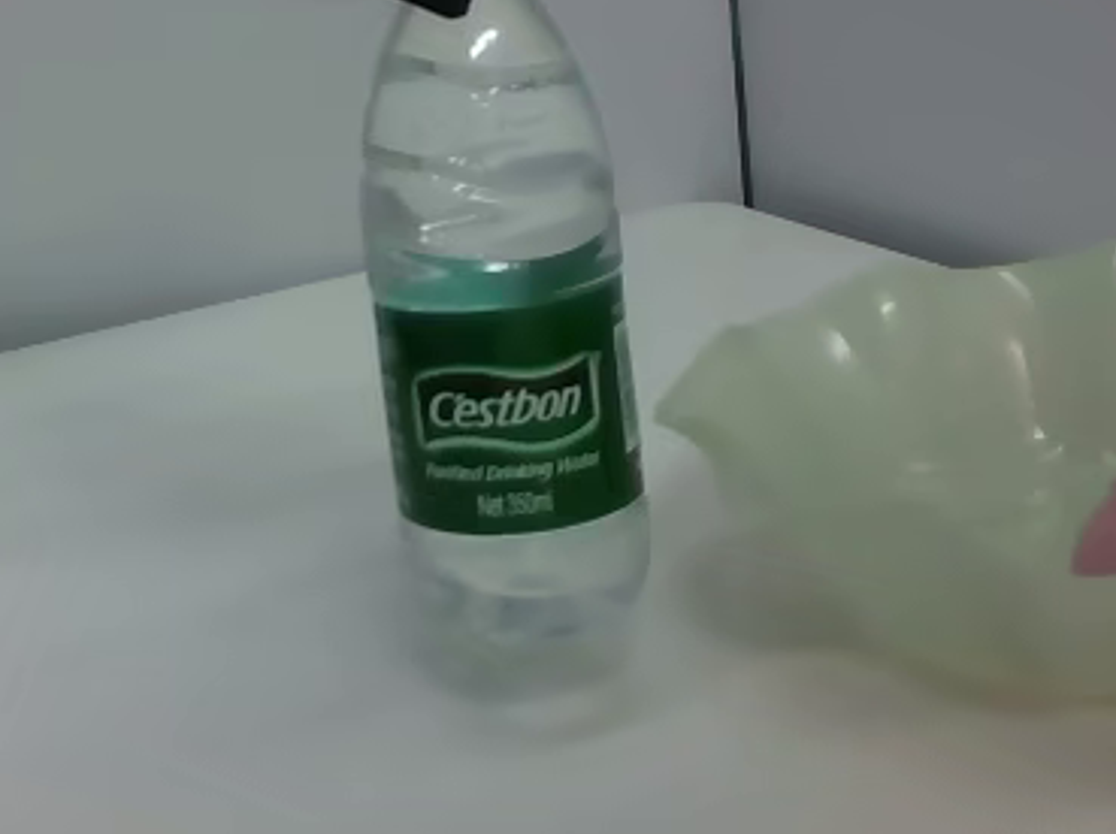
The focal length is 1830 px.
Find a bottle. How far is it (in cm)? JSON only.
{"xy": [485, 182], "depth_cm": 41.3}
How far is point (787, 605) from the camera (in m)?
0.49
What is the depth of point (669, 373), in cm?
68.5
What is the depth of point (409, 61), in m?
0.42
